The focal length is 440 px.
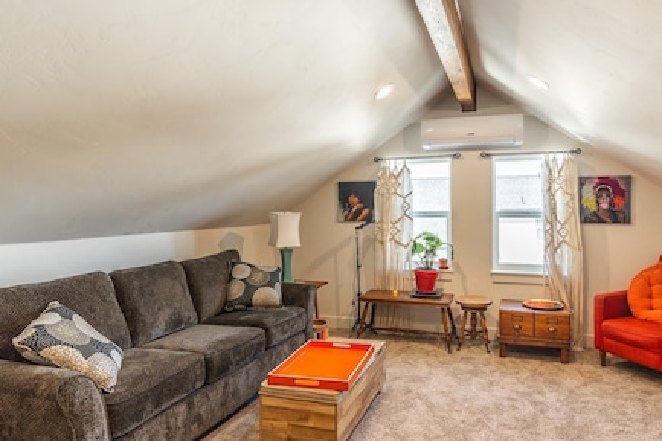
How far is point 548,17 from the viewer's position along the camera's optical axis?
1.91 meters

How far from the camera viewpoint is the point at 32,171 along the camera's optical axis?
92.3 inches

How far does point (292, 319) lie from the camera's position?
3544mm

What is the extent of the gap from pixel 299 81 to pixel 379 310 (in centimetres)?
288

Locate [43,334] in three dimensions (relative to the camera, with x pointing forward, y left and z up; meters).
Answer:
(2.23, 1.29, -0.52)

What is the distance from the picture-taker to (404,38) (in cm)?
282

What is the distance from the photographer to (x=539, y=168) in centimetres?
420

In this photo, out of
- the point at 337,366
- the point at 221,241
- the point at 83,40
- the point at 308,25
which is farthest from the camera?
the point at 221,241

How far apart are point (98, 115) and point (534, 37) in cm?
219

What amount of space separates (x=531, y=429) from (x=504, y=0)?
241 centimetres

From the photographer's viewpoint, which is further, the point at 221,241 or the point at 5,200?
the point at 221,241

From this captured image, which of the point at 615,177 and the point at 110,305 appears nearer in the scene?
the point at 110,305

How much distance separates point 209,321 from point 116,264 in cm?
79

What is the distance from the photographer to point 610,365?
3.44 m

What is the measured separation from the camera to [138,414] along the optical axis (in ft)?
7.24

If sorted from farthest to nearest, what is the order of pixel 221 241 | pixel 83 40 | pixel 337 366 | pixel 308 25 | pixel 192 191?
pixel 221 241 → pixel 192 191 → pixel 337 366 → pixel 308 25 → pixel 83 40

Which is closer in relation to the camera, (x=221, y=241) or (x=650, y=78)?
(x=650, y=78)

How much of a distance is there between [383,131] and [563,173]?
1795mm

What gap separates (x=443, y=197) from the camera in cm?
465

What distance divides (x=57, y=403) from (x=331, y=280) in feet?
11.1

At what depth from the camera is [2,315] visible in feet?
7.86

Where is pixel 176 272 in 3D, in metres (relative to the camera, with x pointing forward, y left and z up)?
(3.47, 1.12, -0.38)

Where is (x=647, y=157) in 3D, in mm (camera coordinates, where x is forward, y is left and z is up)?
(3024, -2399, 475)
